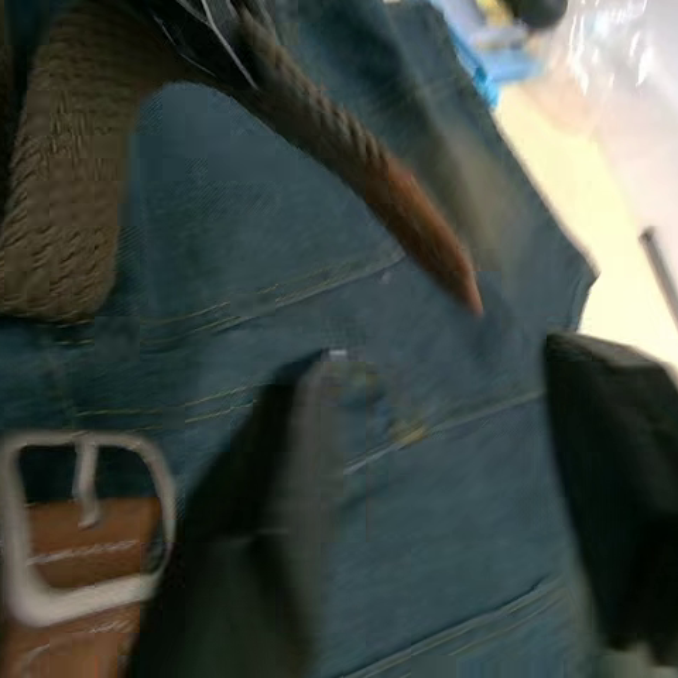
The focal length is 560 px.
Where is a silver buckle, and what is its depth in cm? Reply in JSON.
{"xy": [36, 603], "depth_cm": 12.8}
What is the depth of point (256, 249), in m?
0.22
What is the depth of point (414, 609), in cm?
20.8
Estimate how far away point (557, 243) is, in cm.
42.7
